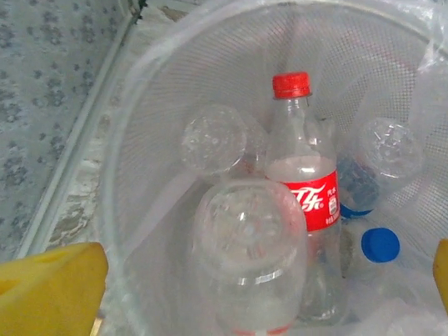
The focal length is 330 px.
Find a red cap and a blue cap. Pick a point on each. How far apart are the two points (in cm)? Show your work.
Red cap: at (291, 85), depth ≈ 25.9 cm
Blue cap: at (380, 244), depth ≈ 29.2 cm
Offset in the image plane ≈ 16.1 cm
Depth offset = 29.2 − 25.9 = 3.3 cm
Distance = √(offset in the image plane² + depth offset²) = √(16.1² + 3.3²) = 16.4 cm
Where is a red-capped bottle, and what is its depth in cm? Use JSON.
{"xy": [301, 152], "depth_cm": 26.8}
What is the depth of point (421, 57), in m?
0.231
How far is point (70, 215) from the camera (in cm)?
41.7
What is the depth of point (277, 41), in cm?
25.1
